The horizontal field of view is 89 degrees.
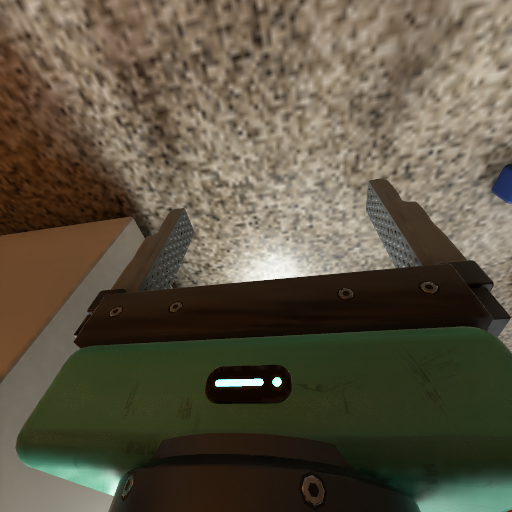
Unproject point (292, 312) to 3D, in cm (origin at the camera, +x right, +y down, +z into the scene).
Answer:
(1.0, 1.5, 6.9)

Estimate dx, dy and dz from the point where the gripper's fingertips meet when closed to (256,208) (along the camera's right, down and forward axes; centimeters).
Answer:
(-1.0, -0.6, 3.4)

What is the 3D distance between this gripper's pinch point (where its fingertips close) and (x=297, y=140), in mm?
46

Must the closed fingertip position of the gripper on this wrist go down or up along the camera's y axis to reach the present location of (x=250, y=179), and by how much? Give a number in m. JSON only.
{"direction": "up", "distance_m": 0.024}

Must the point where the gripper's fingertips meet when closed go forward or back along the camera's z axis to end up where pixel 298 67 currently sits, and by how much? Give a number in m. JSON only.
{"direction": "back", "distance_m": 0.023}

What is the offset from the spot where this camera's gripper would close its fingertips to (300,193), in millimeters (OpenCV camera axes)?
(21, -15, 24)

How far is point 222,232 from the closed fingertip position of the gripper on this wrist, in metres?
0.064

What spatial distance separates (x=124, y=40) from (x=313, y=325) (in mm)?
171

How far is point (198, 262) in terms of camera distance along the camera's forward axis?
0.235 meters

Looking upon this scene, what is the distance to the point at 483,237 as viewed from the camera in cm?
19.9

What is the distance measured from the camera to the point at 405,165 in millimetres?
168

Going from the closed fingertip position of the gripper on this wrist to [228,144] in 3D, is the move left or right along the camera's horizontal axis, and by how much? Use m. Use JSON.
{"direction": "left", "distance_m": 0.029}

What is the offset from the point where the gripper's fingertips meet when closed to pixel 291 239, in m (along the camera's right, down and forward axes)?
(0.018, 0.016, 0.050)

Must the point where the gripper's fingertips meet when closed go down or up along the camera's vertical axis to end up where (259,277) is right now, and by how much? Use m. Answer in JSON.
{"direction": "down", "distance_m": 0.050}

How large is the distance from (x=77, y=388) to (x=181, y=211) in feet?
0.377

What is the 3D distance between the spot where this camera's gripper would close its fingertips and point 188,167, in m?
0.068

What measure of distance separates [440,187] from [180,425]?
0.672 ft

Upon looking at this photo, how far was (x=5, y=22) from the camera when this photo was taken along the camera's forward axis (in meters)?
0.134

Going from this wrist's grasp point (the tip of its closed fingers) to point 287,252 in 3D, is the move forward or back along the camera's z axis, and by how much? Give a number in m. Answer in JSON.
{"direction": "forward", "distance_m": 0.059}

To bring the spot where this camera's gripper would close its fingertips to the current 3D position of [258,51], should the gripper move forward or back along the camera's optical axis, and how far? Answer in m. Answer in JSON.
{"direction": "back", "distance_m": 0.026}
